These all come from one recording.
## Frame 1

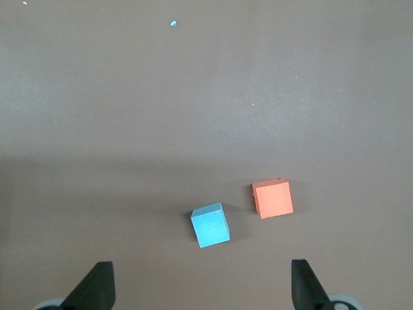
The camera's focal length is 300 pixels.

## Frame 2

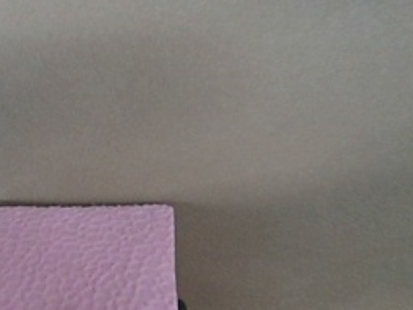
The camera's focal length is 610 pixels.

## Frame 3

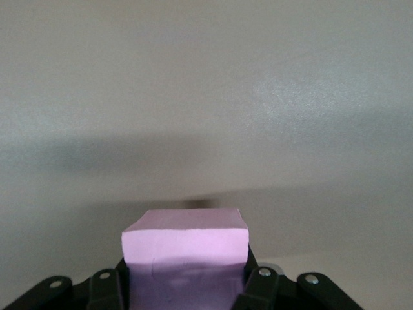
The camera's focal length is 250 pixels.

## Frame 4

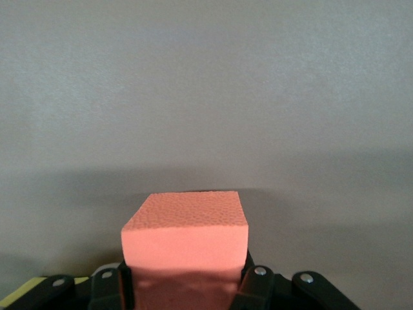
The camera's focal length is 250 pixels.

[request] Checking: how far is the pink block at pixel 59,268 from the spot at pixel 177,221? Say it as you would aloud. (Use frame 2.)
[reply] fifty-two millimetres
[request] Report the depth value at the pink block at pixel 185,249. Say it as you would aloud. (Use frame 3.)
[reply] one hundred eighteen millimetres
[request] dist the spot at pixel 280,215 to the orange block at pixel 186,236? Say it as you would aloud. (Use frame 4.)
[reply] one hundred nine millimetres
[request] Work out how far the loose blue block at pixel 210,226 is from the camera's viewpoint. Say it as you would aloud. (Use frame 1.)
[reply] five hundred sixty-three millimetres
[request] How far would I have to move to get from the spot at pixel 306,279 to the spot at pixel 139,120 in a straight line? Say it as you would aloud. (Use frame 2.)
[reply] seventy millimetres
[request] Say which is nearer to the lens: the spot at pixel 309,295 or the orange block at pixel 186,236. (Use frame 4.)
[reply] the spot at pixel 309,295
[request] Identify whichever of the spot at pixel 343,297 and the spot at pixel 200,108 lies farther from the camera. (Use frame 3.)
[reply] the spot at pixel 200,108
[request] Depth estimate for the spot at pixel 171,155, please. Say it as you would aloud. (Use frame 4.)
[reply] two hundred four millimetres
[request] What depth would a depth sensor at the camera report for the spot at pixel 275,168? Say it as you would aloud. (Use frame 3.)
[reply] two hundred fourteen millimetres
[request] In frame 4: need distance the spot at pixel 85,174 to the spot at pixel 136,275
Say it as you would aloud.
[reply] one hundred twenty-one millimetres
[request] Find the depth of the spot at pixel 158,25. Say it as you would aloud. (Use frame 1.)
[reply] five hundred ninety-three millimetres
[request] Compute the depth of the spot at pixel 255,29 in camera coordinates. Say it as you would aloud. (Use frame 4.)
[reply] one hundred eighty-seven millimetres
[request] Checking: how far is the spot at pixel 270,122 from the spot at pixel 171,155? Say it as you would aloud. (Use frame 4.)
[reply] eighty-three millimetres
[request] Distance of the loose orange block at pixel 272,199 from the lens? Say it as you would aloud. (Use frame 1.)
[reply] five hundred fifty-two millimetres
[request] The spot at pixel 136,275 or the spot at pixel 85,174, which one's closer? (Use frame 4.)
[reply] the spot at pixel 136,275
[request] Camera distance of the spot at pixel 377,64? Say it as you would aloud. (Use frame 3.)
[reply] two hundred eight millimetres
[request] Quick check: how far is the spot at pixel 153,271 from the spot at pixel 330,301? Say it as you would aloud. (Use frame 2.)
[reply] seventy-four millimetres
